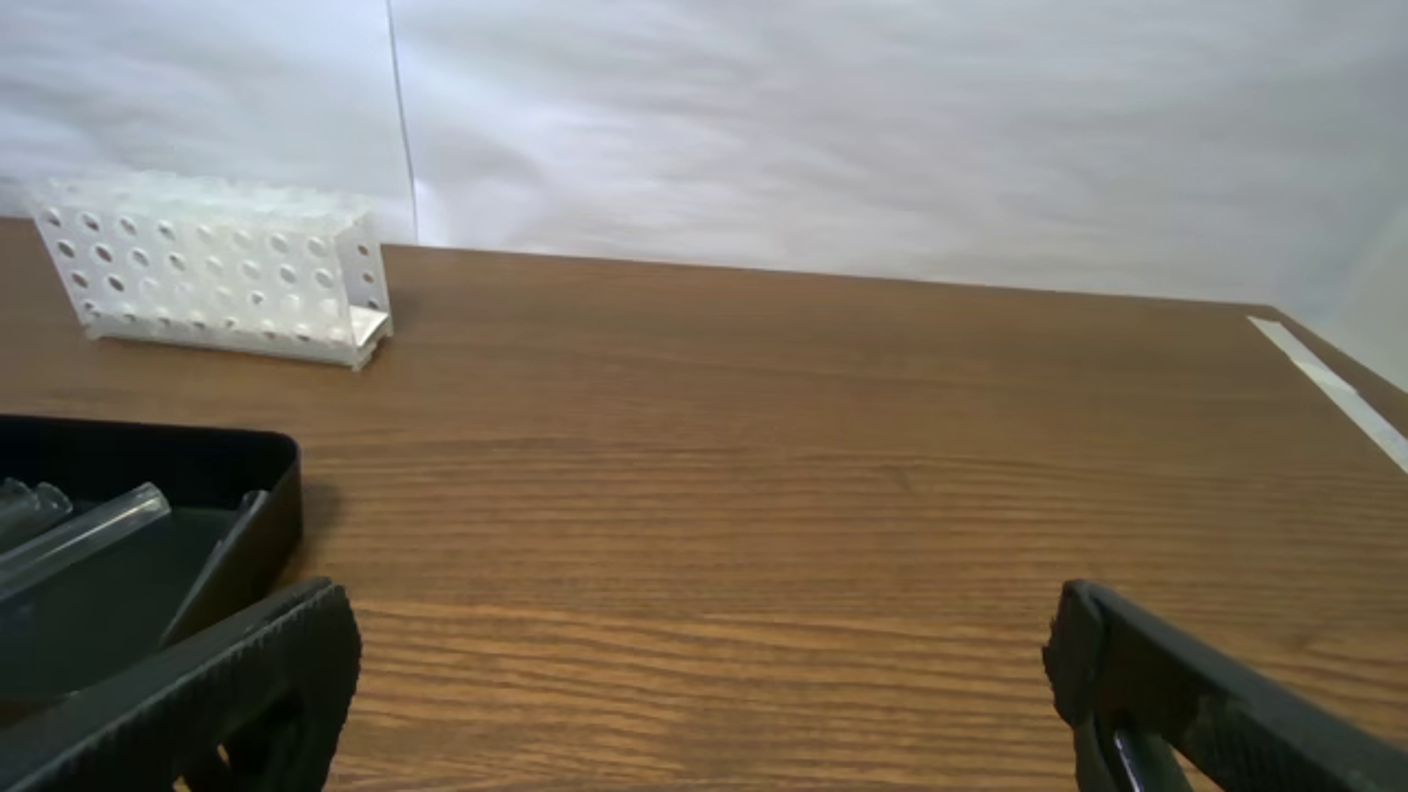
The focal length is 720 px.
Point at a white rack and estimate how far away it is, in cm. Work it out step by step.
Location: (203, 262)
Opposite edges: (200, 345), (219, 179)
Size in pixels = sqrt((219 - 200)^2 + (345 - 179)^2) = 167 px
Real size: about 10.4 cm
Distance from the camera = focal length * real size / size in pixels = 720 * 10.4 / 167 = 44.8 cm
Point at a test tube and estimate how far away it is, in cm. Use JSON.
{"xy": [135, 509], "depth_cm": 32.2}
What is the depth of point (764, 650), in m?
0.302
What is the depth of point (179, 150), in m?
0.571
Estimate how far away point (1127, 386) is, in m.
0.521
